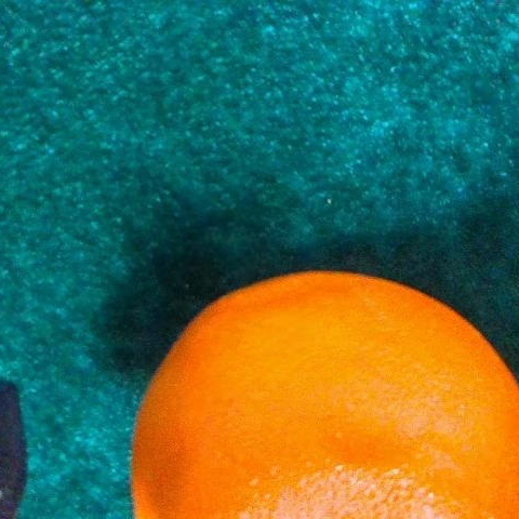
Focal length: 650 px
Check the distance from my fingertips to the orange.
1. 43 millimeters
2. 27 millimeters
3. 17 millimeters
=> 2
